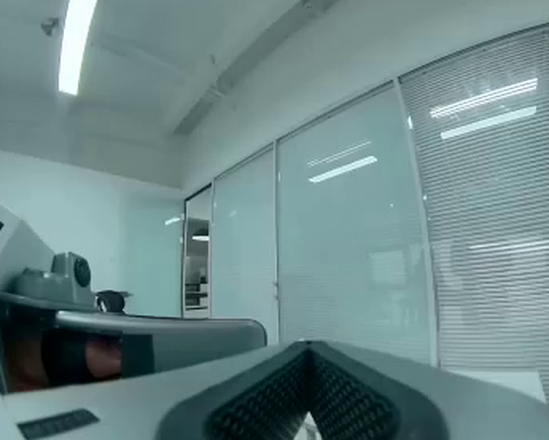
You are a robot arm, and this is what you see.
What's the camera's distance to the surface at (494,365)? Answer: 66.7 cm.
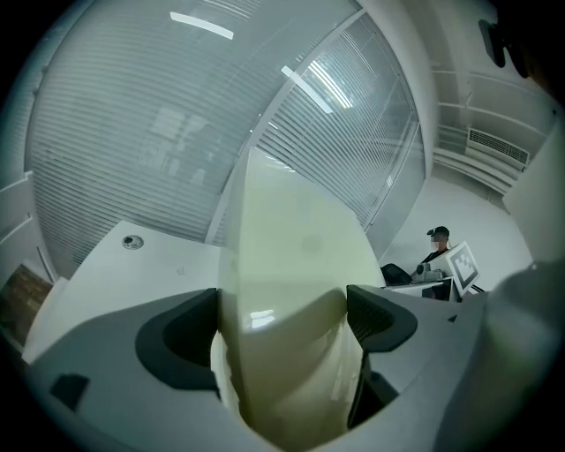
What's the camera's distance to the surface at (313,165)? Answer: 55.2 cm.
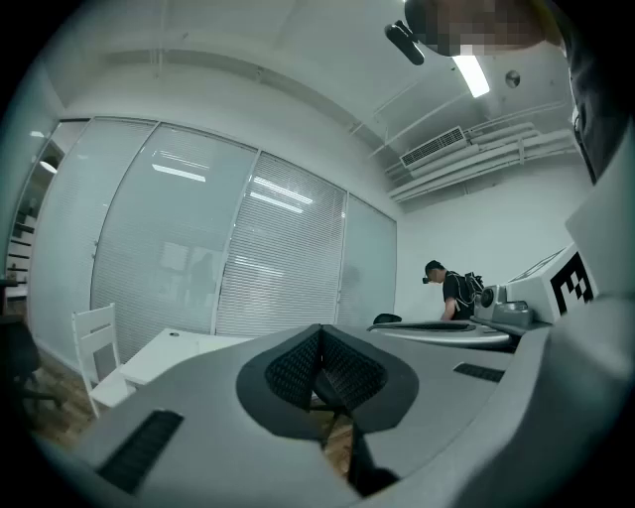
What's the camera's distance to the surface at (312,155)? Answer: 148.3 cm.
